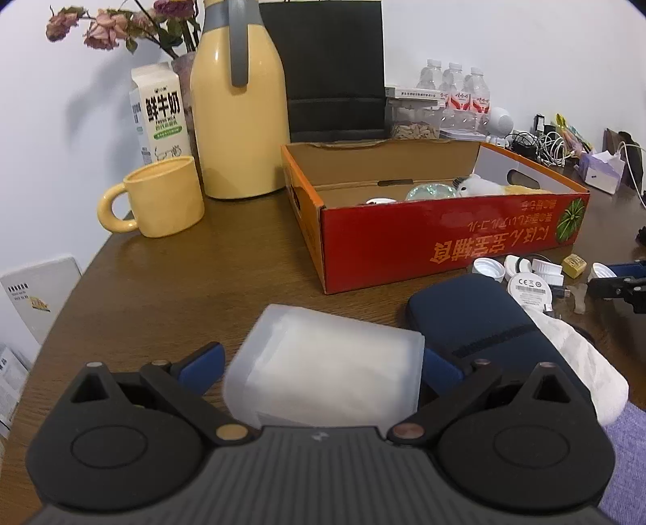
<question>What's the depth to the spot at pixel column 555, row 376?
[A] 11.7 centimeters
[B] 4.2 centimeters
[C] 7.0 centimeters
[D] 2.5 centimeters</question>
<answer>C</answer>
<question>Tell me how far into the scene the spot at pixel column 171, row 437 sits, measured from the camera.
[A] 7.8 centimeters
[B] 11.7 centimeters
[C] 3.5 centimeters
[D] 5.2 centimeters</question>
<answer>D</answer>
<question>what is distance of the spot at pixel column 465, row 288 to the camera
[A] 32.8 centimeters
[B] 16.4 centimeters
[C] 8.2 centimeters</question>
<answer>B</answer>
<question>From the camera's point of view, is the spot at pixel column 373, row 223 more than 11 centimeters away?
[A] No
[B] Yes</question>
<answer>B</answer>
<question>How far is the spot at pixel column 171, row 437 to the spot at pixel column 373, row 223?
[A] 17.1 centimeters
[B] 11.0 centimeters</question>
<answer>A</answer>
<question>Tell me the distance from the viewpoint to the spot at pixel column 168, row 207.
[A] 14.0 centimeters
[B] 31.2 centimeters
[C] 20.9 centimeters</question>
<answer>B</answer>
